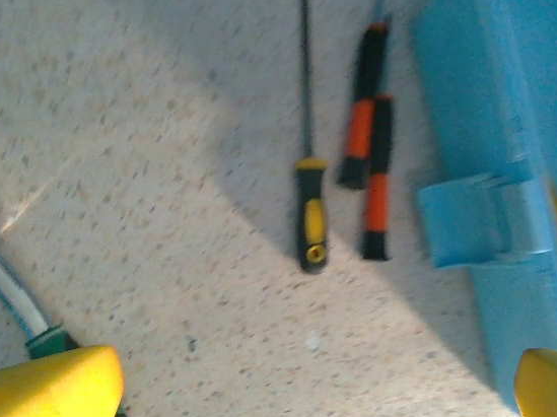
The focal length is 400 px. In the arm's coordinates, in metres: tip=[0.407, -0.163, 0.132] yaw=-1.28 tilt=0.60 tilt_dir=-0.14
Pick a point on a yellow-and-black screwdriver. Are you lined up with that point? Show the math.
Yellow-and-black screwdriver: at (309, 168)
Spot straight below the gripper: (256, 303)
Offset right in the image: about 0.025 m
Offset up in the image: about 0.071 m
Image right, in the arm's axes = (cos(yaw), sin(yaw)) = (cos(-1.28), sin(-1.28)) = (0.287, -0.958)
Image up, in the arm's axes = (-sin(yaw), cos(yaw)) = (0.958, 0.287)
Move = offset right * image right + offset up * image up = 0.025 * (0.287, -0.958) + 0.071 * (0.958, 0.287) = (0.075, -0.004) m
New position = tip + move = (0.407, -0.163) + (0.075, -0.004) = (0.482, -0.167) m
Length of the move = sqrt(0.075^2 + (-0.004)^2) = 0.075 m
Lined up (within 0.02 m)? 0.075 >= 0.02, so no
